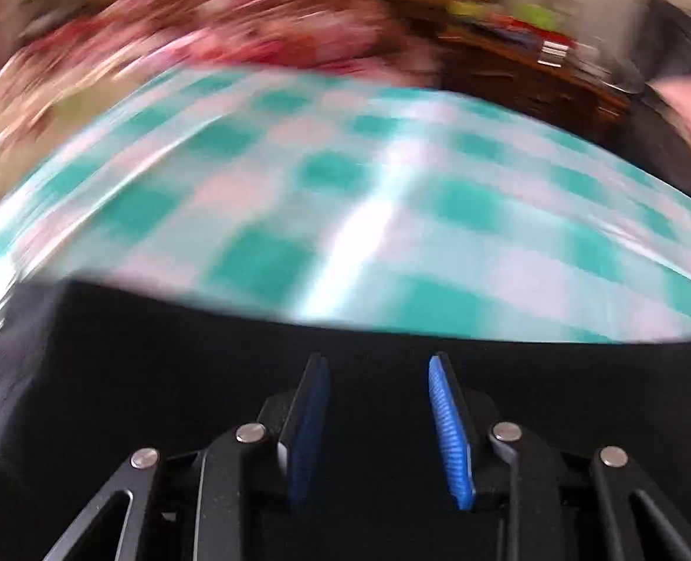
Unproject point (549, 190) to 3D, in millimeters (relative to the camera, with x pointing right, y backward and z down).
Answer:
(193, -298, -86)

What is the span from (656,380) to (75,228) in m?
0.401

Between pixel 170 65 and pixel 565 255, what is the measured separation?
619 mm

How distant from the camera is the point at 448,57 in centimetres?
81.8

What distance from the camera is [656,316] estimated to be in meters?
0.206

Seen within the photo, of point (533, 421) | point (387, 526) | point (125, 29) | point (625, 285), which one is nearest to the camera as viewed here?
point (387, 526)

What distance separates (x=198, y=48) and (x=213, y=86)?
10.45 inches

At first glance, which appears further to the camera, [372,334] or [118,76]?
[118,76]

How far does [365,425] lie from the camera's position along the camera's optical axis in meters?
0.140

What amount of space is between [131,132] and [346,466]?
1.192 feet

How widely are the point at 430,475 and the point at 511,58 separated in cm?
100.6

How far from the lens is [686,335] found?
0.639 ft

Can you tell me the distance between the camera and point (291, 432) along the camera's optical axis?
76mm

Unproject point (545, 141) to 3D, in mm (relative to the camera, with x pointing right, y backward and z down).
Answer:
(239, -367, -169)

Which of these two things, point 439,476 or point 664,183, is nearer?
point 439,476

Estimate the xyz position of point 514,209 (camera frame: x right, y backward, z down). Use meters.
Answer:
(0.138, -0.271, -0.059)

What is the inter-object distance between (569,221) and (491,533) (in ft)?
0.854

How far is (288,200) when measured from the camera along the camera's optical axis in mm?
262

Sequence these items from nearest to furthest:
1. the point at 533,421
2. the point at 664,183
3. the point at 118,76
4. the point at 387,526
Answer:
the point at 387,526 → the point at 533,421 → the point at 664,183 → the point at 118,76

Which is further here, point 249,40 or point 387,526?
point 249,40

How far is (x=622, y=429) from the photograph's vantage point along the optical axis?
0.444 ft

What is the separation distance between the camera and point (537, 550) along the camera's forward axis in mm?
37

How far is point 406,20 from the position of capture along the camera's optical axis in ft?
3.342
